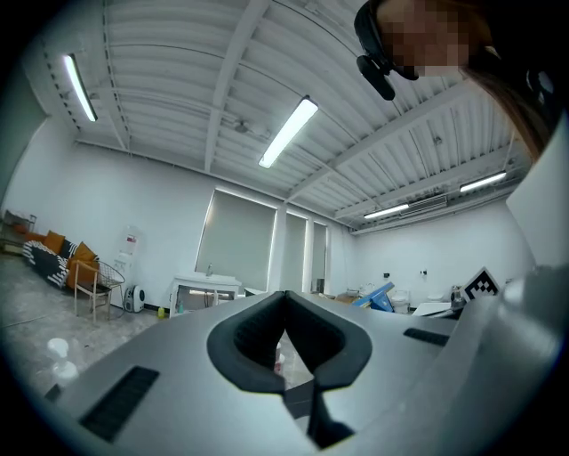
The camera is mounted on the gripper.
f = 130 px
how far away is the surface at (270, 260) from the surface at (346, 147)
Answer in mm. About 3219 mm.
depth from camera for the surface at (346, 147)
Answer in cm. About 211.0 cm.
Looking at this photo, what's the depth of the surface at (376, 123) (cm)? About 153.3 cm.
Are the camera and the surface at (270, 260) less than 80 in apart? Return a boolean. False
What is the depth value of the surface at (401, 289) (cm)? About 356.7 cm.
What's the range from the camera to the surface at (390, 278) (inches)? About 156.7 in.
